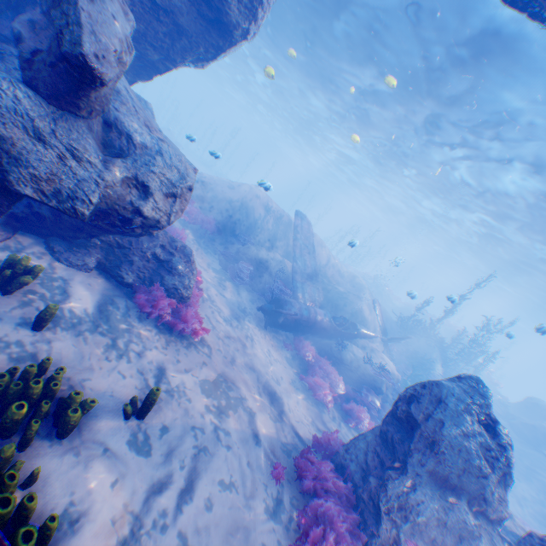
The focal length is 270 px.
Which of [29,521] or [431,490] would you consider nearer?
[29,521]

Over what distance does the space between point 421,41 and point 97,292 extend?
51.6 feet

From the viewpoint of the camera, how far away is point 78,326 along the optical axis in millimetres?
5105

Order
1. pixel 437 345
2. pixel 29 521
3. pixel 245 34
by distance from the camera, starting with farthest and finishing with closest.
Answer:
1. pixel 437 345
2. pixel 245 34
3. pixel 29 521

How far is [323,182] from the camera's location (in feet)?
231

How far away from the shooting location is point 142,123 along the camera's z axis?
247 inches

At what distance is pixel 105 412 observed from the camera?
424cm

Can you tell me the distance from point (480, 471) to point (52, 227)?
30.7 ft

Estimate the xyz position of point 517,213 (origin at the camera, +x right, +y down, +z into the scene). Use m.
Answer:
(16.93, -4.11, 18.91)

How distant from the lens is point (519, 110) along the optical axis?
37.7 ft

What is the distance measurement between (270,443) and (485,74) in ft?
50.7

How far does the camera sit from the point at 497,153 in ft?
48.6

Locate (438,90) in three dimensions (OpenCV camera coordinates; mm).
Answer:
(8291, -9148, 13711)

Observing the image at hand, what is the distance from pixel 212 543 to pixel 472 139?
19972mm

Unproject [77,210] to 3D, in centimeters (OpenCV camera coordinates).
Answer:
(-312, -100, 436)

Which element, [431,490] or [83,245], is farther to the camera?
[83,245]

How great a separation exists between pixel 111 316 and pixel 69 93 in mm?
4013

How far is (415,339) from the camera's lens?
20.7 meters

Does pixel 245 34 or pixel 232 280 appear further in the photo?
pixel 232 280

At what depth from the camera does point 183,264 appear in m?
7.39

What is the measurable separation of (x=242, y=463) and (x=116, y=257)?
5.29 m

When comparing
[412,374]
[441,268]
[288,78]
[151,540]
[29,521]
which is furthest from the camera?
[441,268]

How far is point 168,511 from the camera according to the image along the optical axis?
367cm
